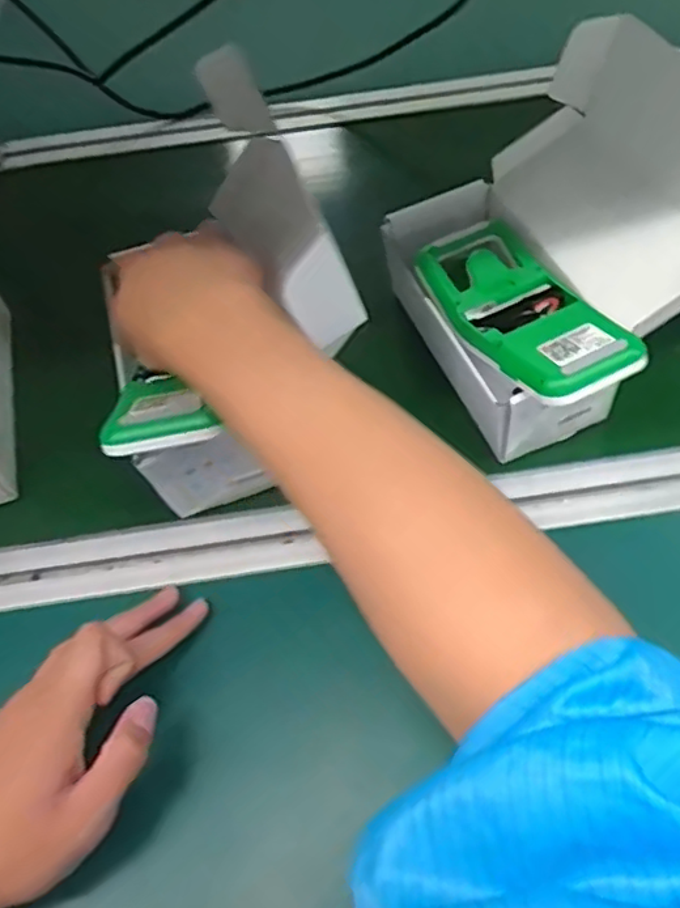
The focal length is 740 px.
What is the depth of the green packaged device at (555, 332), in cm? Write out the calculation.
Edge pixels: (432, 244), (600, 384)
Actual span ≈ 14.0 cm
Span in pixels = √((600 − 432)² + (384 − 244)²) = 219 px
Distance from the camera = focal length × actual span / span in pixels = 740 × 14.0 / 219 = 47.3 cm
